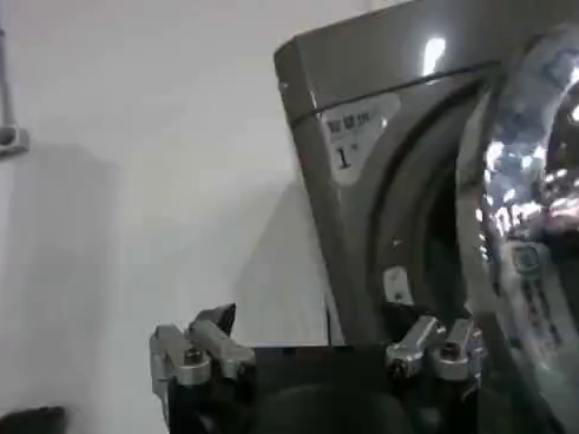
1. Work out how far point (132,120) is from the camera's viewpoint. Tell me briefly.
The camera is 1.48 m from point (132,120).
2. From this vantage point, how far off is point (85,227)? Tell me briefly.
It's about 1.43 m away.
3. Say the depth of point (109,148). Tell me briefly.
It's roughly 1.46 m from the lens.
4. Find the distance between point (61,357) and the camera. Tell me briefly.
I'd say 1.37 m.
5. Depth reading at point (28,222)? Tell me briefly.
About 1.44 m from the camera.
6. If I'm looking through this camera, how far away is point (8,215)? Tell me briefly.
The camera is 1.45 m from point (8,215).
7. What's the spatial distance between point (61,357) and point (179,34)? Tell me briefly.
Estimated: 1.27 m.
